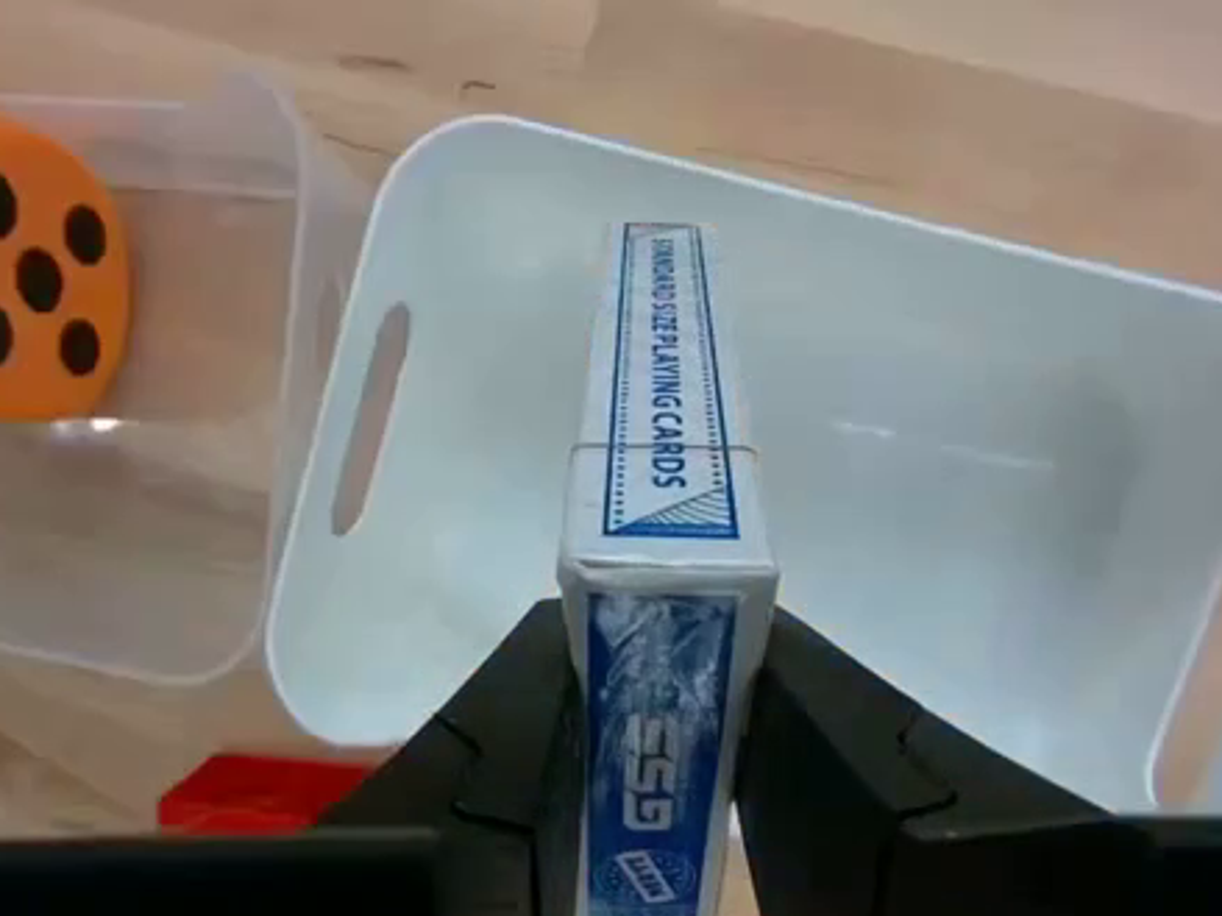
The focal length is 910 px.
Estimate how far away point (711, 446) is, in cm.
9.3
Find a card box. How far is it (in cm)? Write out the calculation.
Pixel: (661, 588)
Edge pixels: (563, 590), (775, 590)
Size in pixels = 775 - 563 = 212 px
True size ~ 1.9 cm
Depth = focal length * true size / size in pixels = 910 * 1.9 / 212 = 8.2 cm
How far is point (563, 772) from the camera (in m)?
0.074
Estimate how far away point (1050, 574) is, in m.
0.240
